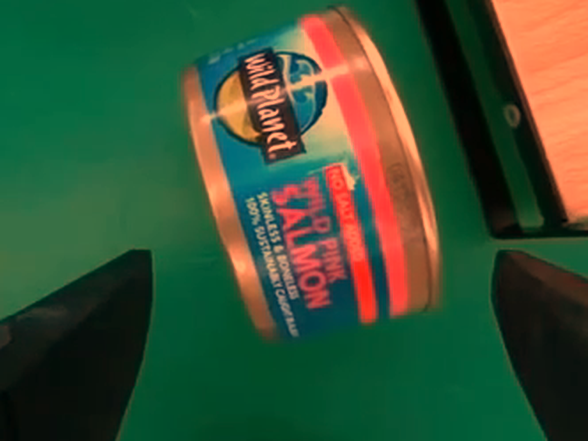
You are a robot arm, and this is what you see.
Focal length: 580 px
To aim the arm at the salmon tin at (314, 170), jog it 0.003m to the right and 0.014m up.
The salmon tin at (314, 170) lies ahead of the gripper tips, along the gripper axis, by 0.017m.
